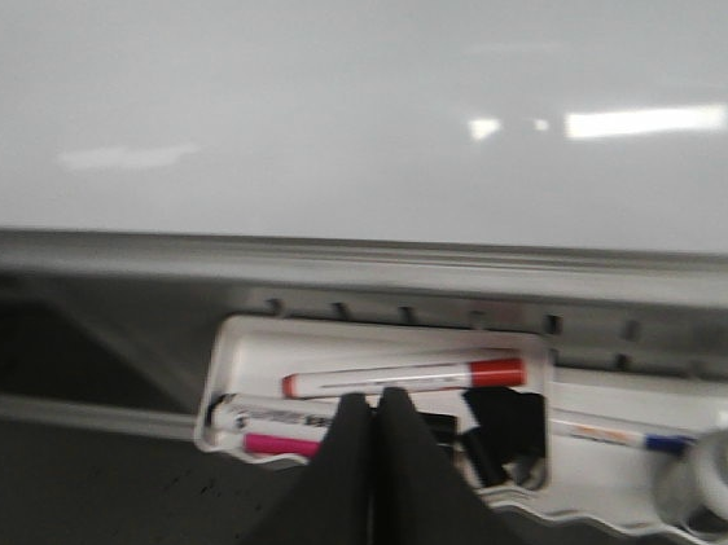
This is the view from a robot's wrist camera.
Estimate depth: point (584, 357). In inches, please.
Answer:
14.3in
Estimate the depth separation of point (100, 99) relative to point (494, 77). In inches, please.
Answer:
1.5in
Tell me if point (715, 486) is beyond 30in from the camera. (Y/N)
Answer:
N
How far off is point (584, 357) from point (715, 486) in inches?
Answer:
4.2in
